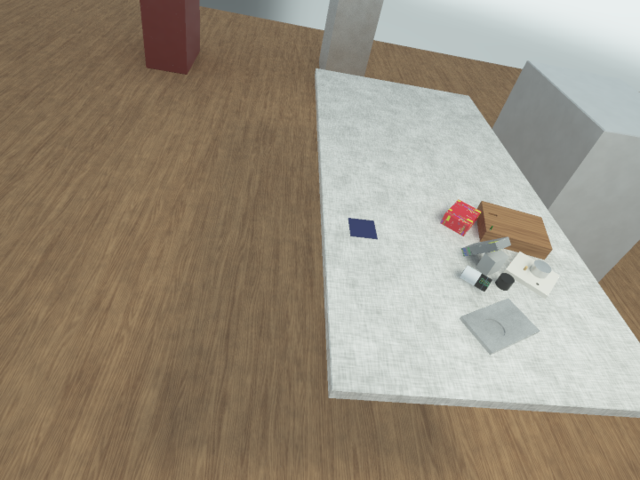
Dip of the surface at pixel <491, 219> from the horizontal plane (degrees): 1
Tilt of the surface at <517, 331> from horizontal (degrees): 0
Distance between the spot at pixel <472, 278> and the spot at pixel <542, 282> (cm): 19.3
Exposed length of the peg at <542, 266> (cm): 2.1
